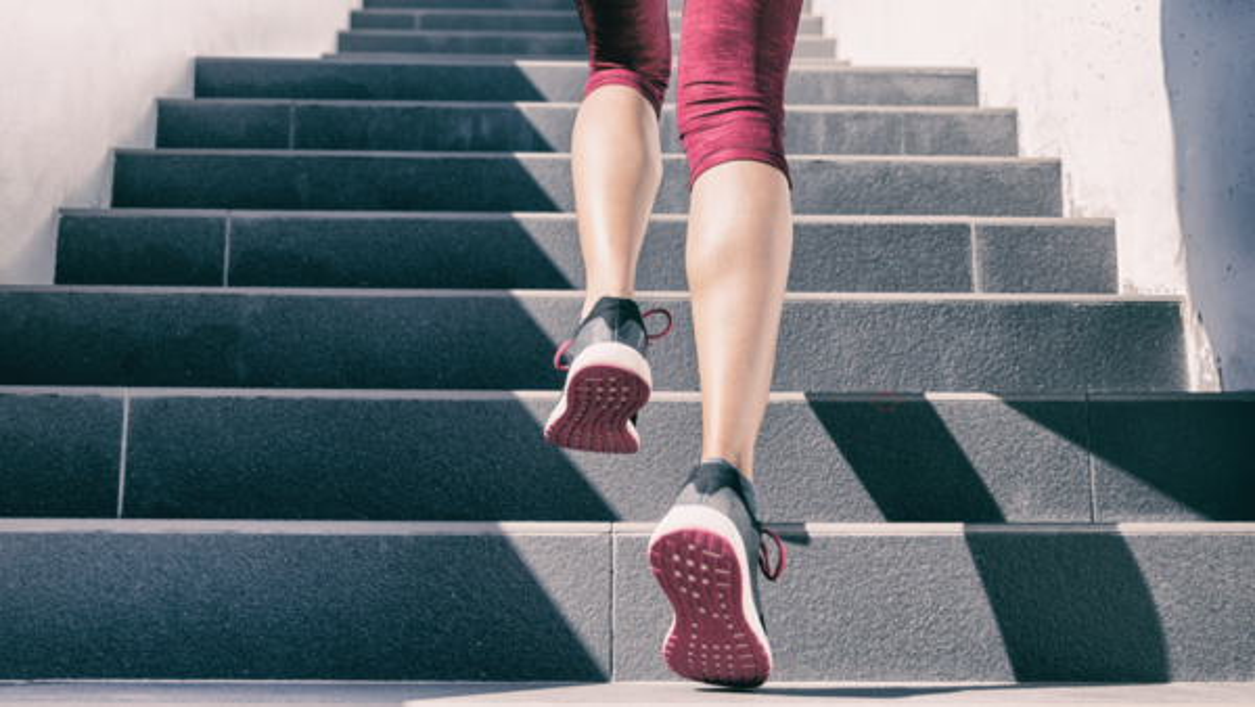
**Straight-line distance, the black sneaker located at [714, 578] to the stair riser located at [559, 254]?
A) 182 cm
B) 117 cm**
B

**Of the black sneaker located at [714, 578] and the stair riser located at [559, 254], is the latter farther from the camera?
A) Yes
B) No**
A

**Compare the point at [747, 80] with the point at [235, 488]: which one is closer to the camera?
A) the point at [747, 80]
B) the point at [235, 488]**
A

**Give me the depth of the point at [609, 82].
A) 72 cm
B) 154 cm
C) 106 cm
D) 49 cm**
B

